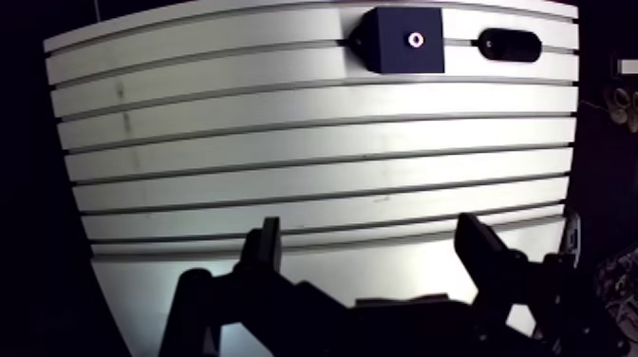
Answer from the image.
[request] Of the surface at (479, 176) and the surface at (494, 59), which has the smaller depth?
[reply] surface at (494, 59)
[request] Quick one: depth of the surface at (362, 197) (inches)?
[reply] 19.4
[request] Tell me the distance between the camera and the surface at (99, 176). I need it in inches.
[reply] 18.6
